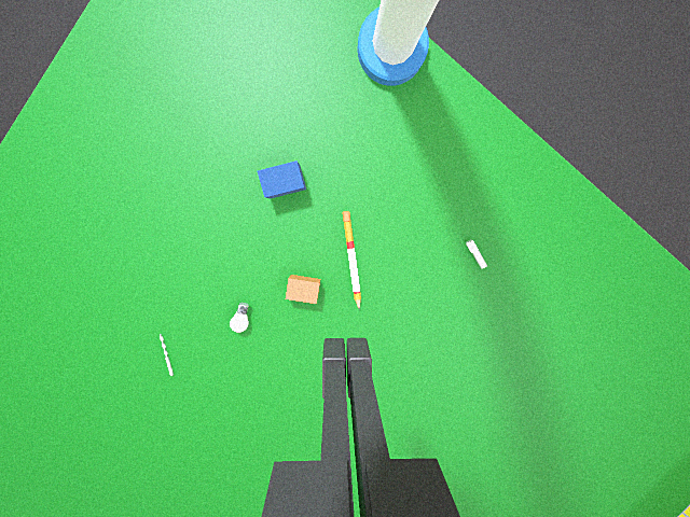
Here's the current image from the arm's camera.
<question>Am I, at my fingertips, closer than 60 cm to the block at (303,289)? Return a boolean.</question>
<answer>True</answer>
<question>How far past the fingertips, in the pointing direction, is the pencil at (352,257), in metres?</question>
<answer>~0.303 m.</answer>
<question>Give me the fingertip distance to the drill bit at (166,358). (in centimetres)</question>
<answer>~42.4 cm.</answer>
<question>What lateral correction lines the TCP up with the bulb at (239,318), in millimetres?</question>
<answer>Left: 138 mm.</answer>
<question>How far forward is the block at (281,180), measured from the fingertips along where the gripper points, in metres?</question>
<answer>~0.279 m.</answer>
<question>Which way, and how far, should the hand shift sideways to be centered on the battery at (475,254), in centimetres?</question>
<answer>Right: 19.6 cm.</answer>
